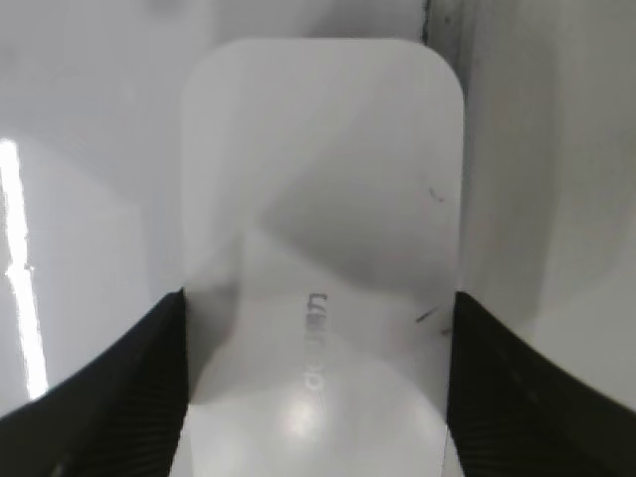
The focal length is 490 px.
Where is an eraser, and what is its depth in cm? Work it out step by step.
Location: (320, 248)
Edges: (184, 257), (457, 257)
Span in the image = 457 - 184 = 273 px
Real span ≈ 6.0 cm
Depth = focal length · real span / span in the image = 490 · 6.0 / 273 = 10.8 cm
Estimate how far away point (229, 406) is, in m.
0.116
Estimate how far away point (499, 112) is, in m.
0.149
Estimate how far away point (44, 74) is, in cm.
14.7
